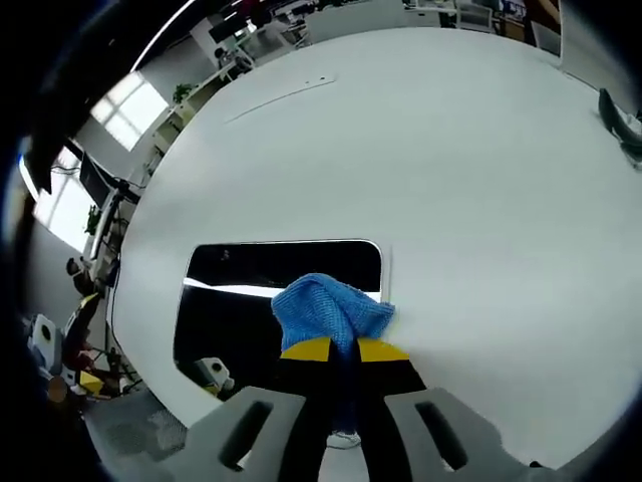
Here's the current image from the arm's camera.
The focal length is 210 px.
1. Depth estimate for the cloth at column 331, row 312, please.
103 millimeters
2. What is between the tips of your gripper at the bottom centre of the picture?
It is a blue cloth.
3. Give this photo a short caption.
Gripper wiping a glossy black surface
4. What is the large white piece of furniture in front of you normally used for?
Working at or putting things on
